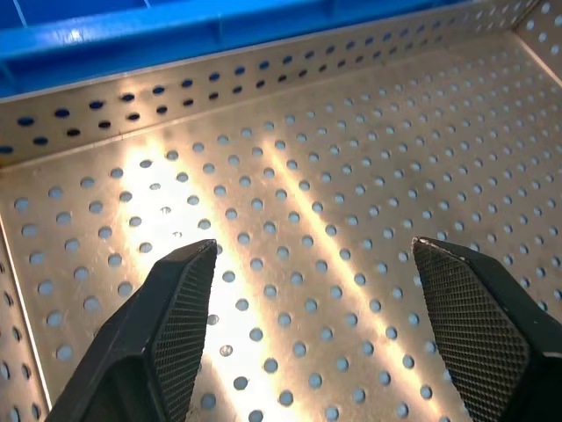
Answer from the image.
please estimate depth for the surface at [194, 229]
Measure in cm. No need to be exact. 19 cm.
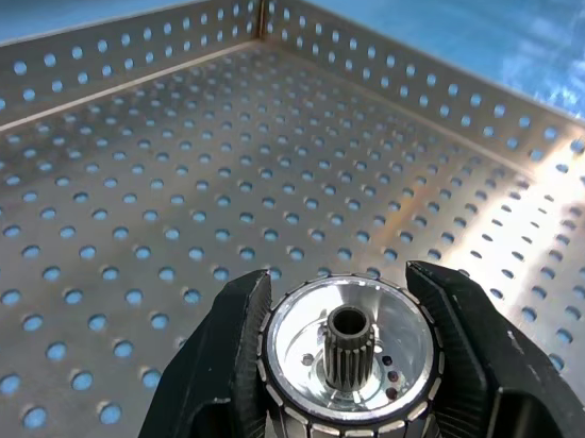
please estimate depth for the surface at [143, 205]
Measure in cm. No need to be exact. 21 cm.
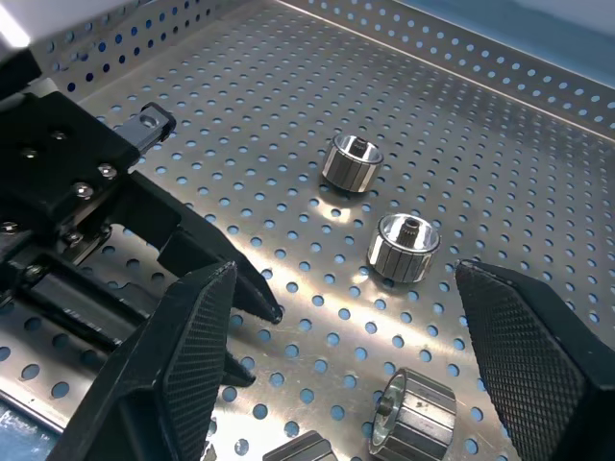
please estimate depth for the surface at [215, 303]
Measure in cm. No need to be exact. 9 cm.
